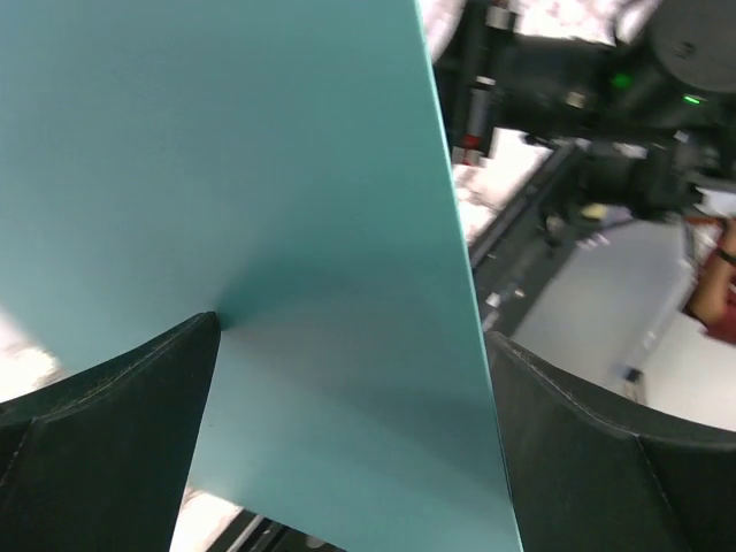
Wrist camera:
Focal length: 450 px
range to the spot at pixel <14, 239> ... 0.175m
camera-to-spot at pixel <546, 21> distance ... 0.456m
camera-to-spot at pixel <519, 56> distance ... 0.256m
